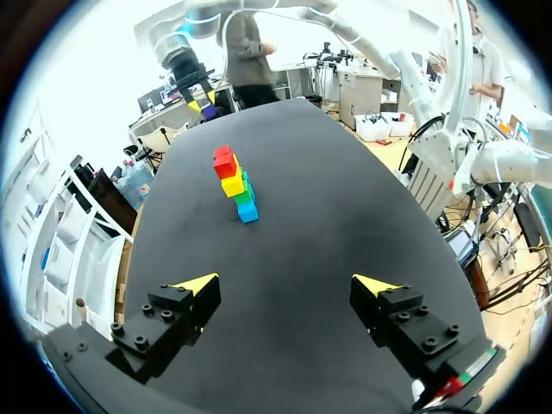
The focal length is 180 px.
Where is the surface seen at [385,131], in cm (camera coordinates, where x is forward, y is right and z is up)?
(176.3, 119.1, 94.1)

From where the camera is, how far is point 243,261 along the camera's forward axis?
29.7 centimetres

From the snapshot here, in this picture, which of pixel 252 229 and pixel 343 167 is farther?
pixel 343 167

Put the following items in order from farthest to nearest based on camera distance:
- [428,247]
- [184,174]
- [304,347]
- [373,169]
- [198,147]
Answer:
[198,147], [184,174], [373,169], [428,247], [304,347]

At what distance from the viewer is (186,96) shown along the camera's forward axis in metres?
0.330

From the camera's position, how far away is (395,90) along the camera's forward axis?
1673mm

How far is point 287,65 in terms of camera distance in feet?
6.932

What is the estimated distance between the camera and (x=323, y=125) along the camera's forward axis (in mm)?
571

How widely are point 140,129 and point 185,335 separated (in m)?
3.411

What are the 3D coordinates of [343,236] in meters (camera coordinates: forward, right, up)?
(0.302, 0.103, -0.045)

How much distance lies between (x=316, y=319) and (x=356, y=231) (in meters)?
0.165

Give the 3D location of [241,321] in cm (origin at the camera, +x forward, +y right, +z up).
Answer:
(23.3, -6.4, -16.6)

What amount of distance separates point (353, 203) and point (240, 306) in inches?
11.01

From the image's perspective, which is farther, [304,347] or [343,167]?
[343,167]

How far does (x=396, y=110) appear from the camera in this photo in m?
1.884

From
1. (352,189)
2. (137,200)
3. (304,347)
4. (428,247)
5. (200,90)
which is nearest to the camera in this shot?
(304,347)

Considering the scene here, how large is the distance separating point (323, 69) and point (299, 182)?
8.333 ft

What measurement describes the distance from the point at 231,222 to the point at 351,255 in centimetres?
23.5

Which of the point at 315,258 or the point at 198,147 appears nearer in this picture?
the point at 315,258

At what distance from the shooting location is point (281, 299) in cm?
24.9

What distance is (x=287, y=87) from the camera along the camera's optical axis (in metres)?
2.380

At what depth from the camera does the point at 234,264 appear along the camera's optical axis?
0.296 m

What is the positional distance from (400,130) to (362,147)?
200.5cm
